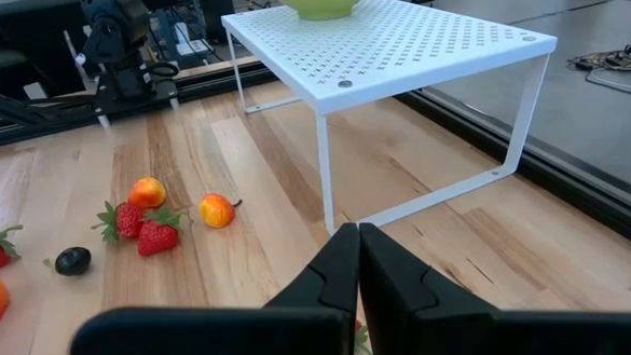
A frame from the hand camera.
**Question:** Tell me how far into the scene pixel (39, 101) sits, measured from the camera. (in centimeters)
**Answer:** 60.0cm from the camera.

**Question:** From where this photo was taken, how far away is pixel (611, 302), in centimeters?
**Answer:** About 23.8cm from the camera.

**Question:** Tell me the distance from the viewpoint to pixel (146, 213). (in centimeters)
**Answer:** Around 33.5cm.

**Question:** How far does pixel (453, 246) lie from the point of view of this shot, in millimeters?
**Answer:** About 293mm.

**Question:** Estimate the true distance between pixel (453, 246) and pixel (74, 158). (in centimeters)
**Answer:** Roughly 48.1cm.

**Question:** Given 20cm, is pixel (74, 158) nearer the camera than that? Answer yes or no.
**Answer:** no

